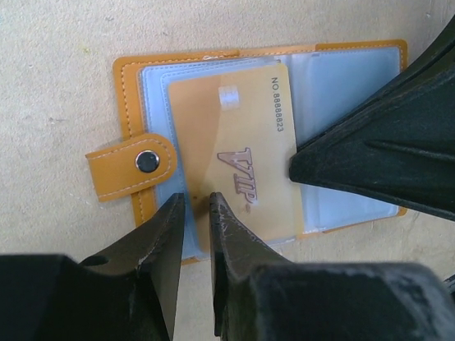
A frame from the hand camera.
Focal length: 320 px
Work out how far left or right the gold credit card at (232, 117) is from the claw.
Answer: Right by 0.017 m.
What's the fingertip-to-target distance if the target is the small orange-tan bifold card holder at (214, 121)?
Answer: 0.037 m.
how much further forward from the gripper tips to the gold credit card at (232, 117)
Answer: 0.028 m.
